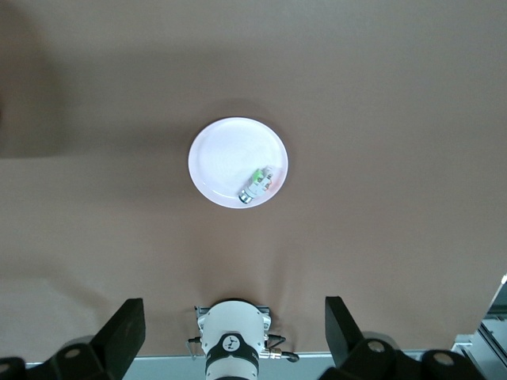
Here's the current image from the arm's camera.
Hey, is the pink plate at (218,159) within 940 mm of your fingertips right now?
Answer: yes
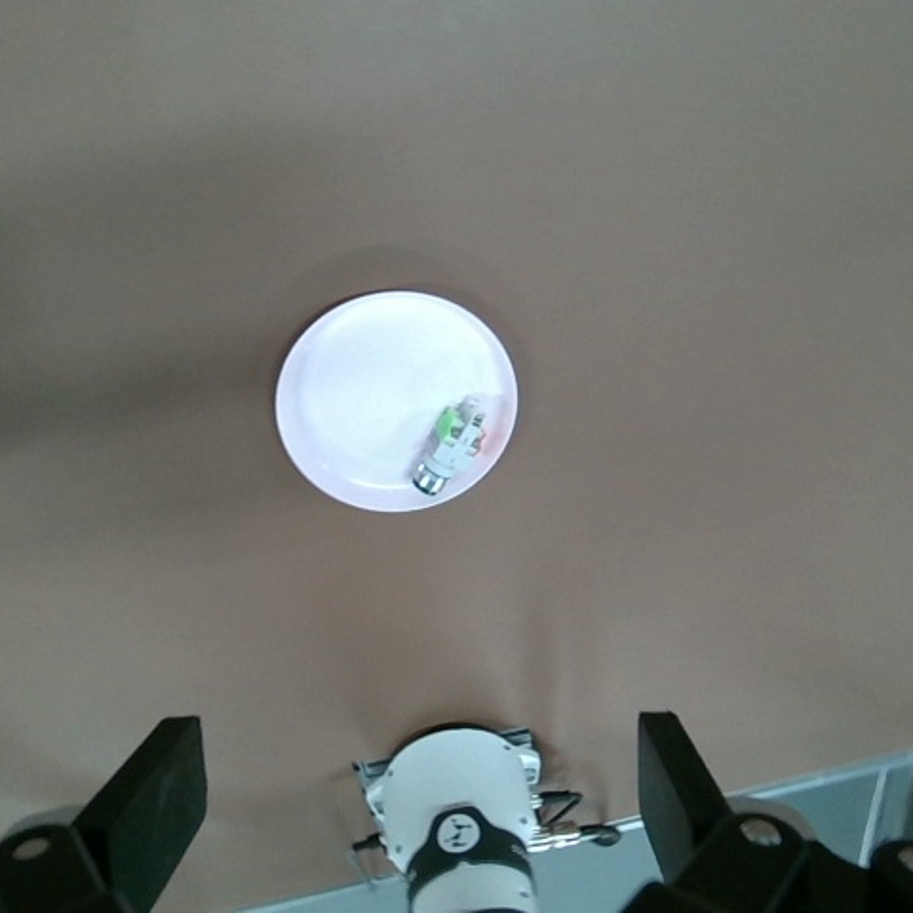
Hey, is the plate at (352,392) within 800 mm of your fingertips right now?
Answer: yes
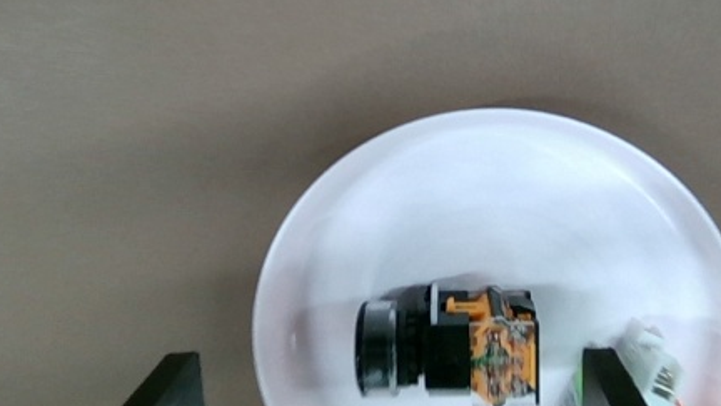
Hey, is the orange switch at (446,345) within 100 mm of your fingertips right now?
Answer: yes
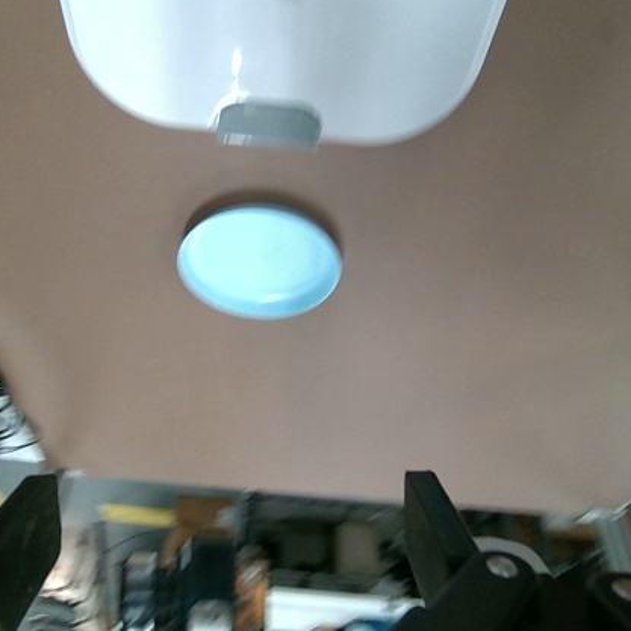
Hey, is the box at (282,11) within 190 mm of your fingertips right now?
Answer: no
